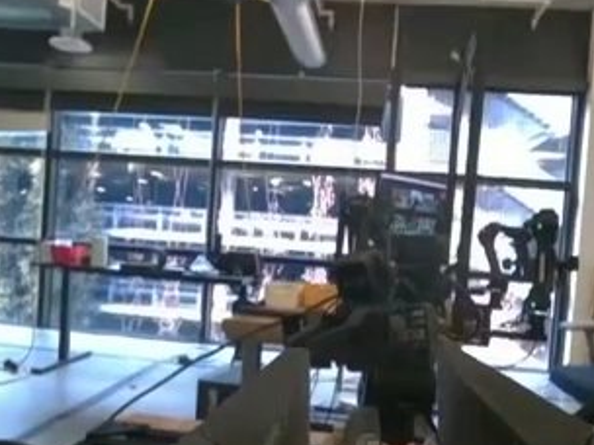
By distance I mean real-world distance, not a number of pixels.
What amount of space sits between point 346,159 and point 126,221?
173.6 centimetres

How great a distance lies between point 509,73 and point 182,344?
10.155 ft

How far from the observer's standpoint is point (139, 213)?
487.5cm

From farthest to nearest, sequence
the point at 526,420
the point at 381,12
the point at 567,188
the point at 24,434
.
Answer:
the point at 381,12, the point at 567,188, the point at 24,434, the point at 526,420

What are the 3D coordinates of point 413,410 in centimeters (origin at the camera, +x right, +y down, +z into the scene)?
(12.9, 20.9, 68.3)

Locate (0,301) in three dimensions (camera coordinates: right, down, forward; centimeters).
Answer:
(-228.8, 61.8, 495.5)

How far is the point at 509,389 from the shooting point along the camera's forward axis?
0.281 feet

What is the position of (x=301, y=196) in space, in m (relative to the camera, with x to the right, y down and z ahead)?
(0.040, -0.188, 4.714)

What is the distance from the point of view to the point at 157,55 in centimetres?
496.9

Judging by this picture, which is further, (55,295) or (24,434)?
(55,295)

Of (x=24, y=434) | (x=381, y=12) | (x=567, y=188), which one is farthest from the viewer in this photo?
(x=381, y=12)

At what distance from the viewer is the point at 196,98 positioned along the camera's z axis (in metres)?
4.90

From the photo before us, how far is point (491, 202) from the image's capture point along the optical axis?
14.717 ft

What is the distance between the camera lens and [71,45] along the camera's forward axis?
4.96m

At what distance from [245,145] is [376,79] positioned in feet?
3.56

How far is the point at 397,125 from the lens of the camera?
4644mm

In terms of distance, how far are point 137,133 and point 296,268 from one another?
5.229ft

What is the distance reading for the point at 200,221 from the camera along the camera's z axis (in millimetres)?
4805

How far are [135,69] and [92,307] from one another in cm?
184.6

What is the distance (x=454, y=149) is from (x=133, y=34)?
2.58 meters

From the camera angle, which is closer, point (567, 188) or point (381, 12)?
point (567, 188)

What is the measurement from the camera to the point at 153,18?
5001 millimetres

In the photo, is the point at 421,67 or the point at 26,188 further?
the point at 26,188
